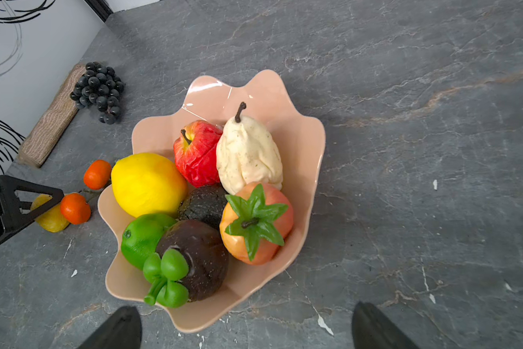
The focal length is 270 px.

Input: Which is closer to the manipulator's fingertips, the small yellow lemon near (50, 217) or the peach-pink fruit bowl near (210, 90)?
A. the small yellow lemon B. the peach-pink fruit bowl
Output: B. the peach-pink fruit bowl
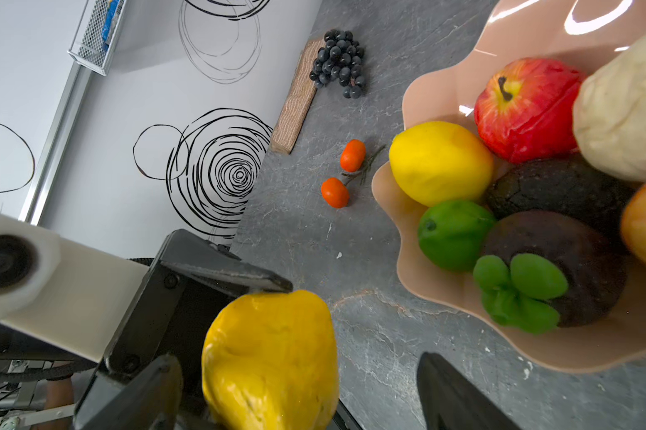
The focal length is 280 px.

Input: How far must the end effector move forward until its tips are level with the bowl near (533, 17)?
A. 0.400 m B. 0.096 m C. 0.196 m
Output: C. 0.196 m
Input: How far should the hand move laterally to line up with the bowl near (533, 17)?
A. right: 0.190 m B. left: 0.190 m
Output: A. right: 0.190 m
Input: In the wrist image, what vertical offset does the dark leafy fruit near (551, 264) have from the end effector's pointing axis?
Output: up: 0.005 m
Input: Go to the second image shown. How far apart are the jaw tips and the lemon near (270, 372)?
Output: 0.010 m
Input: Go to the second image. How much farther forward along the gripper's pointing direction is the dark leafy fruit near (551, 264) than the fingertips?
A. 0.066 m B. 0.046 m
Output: B. 0.046 m
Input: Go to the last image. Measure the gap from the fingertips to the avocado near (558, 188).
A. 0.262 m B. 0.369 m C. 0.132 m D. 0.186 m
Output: D. 0.186 m
